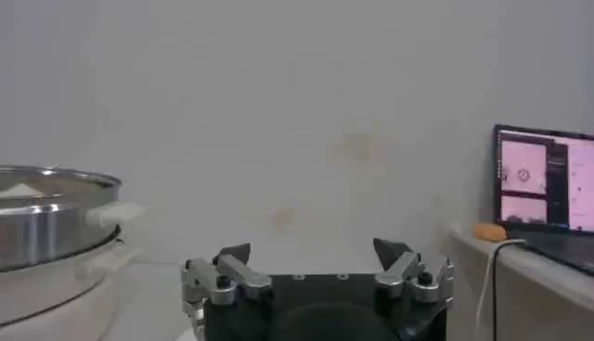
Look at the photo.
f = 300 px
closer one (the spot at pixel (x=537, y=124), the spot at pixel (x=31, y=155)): the spot at pixel (x=31, y=155)
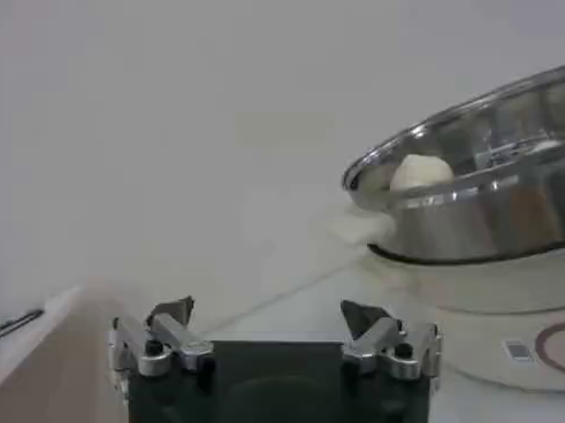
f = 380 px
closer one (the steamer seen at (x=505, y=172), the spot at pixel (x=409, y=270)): the steamer seen at (x=505, y=172)
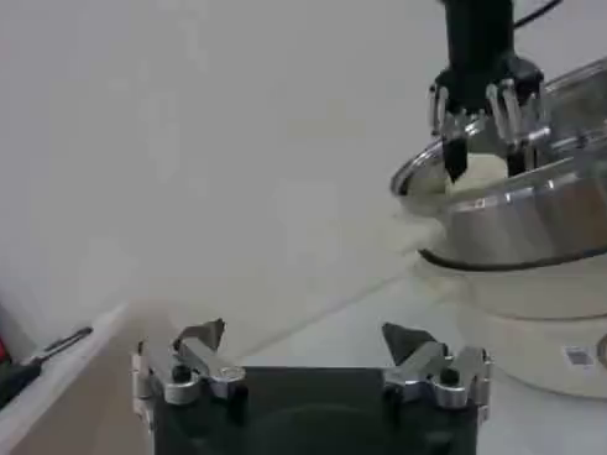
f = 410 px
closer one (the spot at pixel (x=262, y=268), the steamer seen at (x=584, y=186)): the steamer seen at (x=584, y=186)
